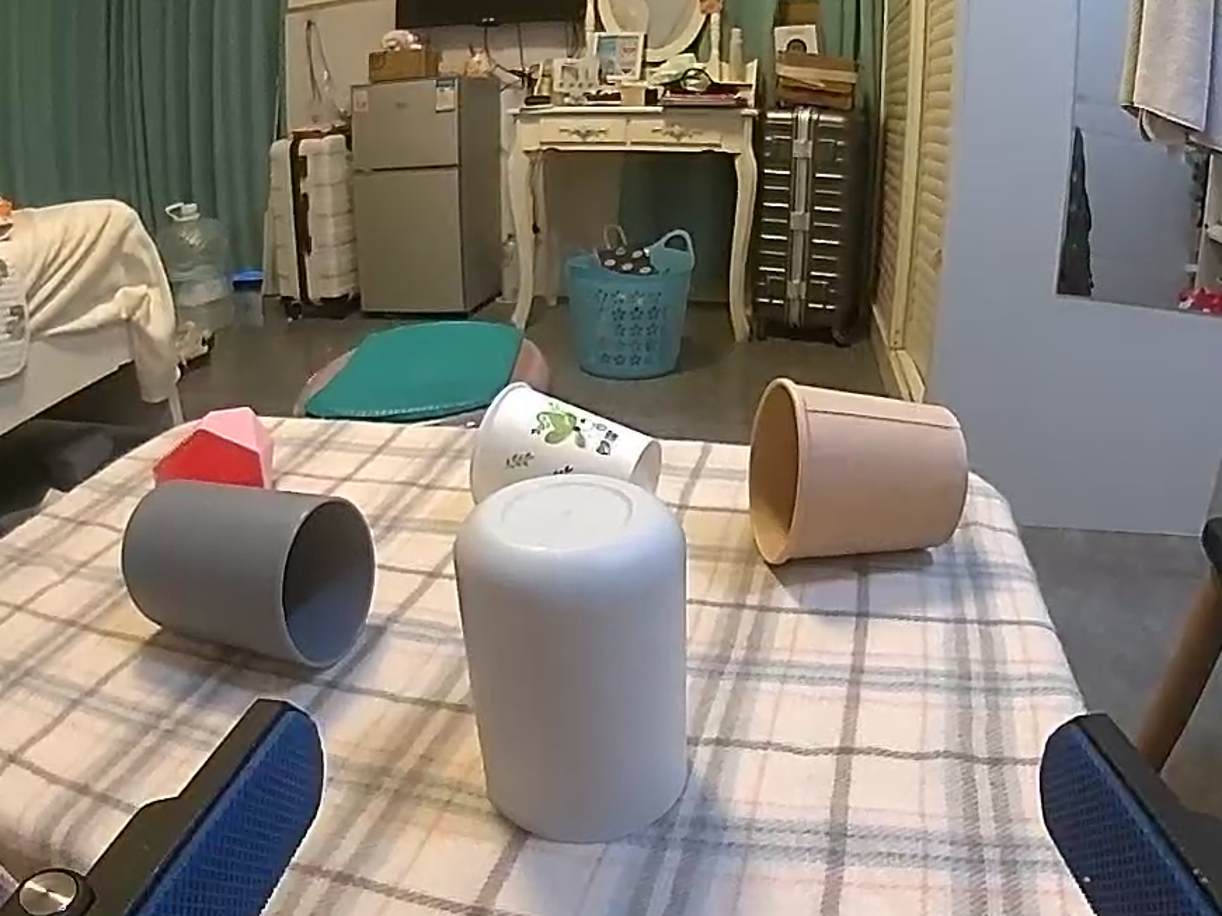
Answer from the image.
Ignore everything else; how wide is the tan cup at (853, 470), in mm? 76 mm
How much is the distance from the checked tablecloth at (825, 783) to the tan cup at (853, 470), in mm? 148 mm
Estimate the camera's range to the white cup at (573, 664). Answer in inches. 9.1 in
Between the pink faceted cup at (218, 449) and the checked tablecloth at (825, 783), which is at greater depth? the pink faceted cup
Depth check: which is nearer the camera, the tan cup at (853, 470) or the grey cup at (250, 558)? the grey cup
